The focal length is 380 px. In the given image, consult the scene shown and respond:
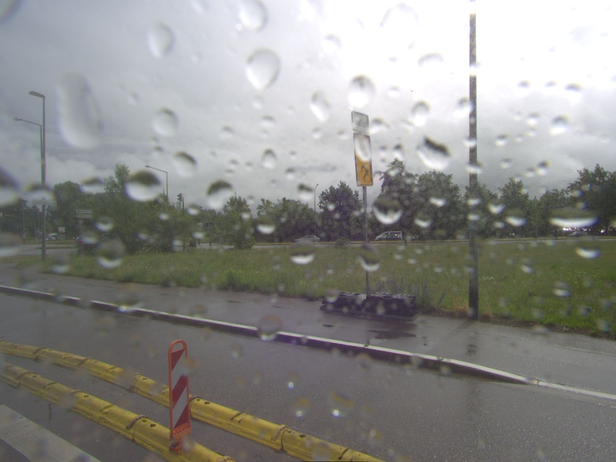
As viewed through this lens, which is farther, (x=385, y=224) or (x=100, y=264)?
(x=385, y=224)

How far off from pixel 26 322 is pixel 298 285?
5.29m

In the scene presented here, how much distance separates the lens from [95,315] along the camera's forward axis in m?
7.70

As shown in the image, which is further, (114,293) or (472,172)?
(114,293)

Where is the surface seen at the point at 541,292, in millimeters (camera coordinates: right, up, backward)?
(5221, -1316, -8111)

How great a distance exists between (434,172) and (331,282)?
6914cm

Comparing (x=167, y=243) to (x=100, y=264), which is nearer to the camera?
(x=100, y=264)

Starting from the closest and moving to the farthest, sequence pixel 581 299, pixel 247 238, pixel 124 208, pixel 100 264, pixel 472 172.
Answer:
pixel 472 172
pixel 581 299
pixel 100 264
pixel 124 208
pixel 247 238

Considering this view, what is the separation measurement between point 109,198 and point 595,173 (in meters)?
58.2

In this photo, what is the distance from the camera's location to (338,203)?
224 ft

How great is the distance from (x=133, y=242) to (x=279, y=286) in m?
20.6

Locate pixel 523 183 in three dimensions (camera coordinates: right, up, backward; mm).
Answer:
(45106, 9659, -76686)

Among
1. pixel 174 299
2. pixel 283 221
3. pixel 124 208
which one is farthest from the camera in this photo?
pixel 283 221

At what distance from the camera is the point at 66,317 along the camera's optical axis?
7.50 m

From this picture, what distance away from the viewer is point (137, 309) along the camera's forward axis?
7900 millimetres

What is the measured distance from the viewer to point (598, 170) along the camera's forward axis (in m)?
49.7

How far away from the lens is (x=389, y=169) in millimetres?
46284

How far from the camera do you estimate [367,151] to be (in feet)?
23.4

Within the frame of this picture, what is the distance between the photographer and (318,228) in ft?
251

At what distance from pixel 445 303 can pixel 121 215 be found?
24111mm

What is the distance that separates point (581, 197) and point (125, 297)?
61157mm

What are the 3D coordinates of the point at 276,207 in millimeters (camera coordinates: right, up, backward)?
(-5887, 4200, -71886)

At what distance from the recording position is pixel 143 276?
39.8 ft
